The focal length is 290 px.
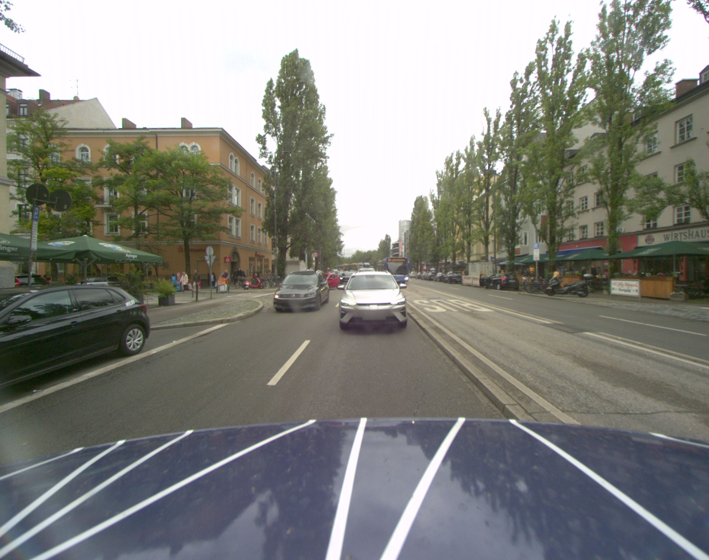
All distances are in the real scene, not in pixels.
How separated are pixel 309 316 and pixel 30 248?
780cm

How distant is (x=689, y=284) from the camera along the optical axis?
15959mm

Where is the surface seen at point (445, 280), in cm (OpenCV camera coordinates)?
(1265, 6, 3992)

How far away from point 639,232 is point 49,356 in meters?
33.6

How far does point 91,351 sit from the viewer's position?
4.97 m

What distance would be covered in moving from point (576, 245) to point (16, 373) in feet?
127

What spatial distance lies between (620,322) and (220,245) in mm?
32731

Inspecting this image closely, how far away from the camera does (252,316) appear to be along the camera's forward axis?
433 inches

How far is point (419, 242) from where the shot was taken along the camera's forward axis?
77777 millimetres

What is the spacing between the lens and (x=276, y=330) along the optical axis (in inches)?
340

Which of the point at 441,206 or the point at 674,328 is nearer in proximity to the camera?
the point at 674,328

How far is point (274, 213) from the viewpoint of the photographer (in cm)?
3278

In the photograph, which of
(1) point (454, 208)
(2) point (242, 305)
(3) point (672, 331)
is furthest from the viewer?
(1) point (454, 208)

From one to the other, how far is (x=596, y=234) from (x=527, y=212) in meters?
6.51

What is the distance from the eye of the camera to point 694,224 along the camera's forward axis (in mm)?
18824

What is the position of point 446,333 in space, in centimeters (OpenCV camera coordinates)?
(227, 130, 709)

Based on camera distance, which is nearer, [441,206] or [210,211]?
[210,211]

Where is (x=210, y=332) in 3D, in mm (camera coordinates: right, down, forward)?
(-4129, 1510, 8550)

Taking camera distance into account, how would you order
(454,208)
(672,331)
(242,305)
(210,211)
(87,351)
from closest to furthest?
(87,351), (672,331), (242,305), (210,211), (454,208)

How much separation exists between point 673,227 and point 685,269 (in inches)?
123

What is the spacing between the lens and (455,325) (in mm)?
8015

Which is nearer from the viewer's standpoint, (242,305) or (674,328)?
(674,328)

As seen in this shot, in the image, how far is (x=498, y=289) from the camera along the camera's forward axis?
78.7 ft
